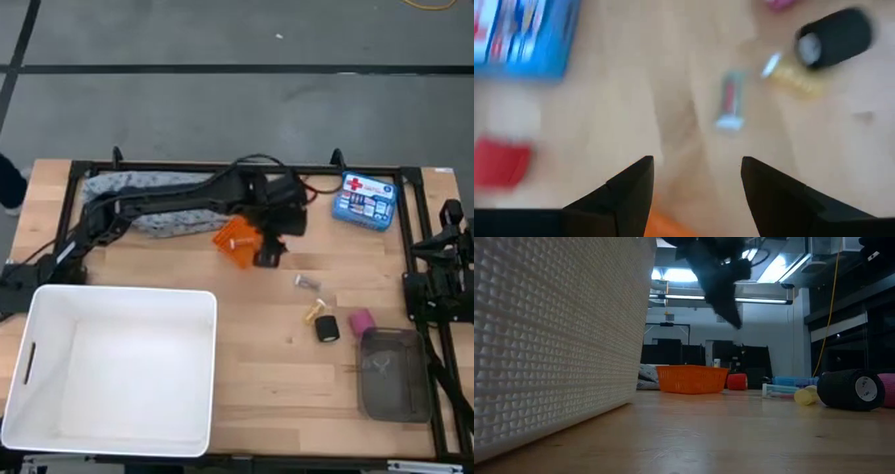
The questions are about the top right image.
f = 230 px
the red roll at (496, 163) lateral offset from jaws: 0.20 m left
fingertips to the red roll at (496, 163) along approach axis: 0.12 m
